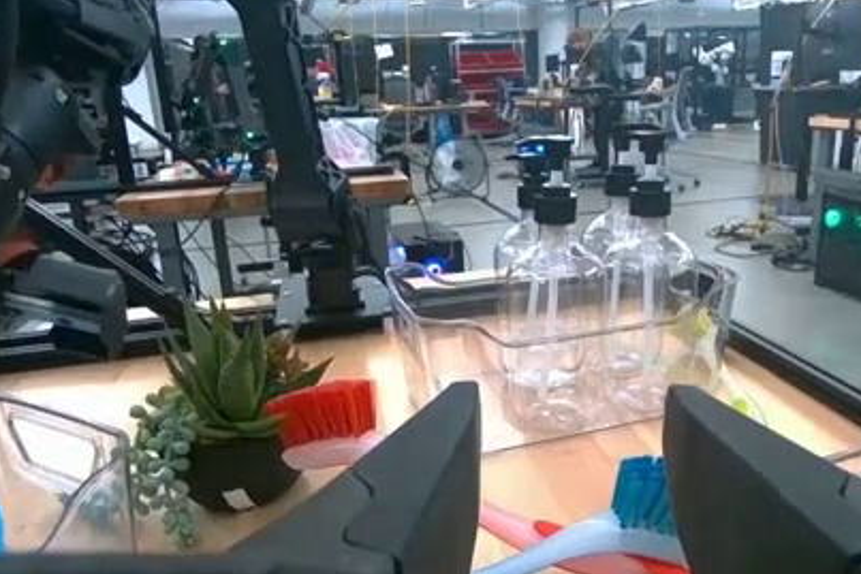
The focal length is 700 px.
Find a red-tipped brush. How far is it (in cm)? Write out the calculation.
Position in the image: (327, 427)
Edges: (280, 432), (375, 417)
Size in the image = √((375 - 280)² + (432 - 417)²) = 96 px
Physical size ≈ 5.7 cm
Distance = focal length × physical size / size in the image = 700 × 5.7 / 96 = 41.6 cm
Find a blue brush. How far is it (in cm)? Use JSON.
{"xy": [631, 530], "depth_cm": 33.6}
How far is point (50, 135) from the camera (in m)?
0.335
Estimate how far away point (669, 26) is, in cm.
496.7
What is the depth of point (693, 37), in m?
4.963
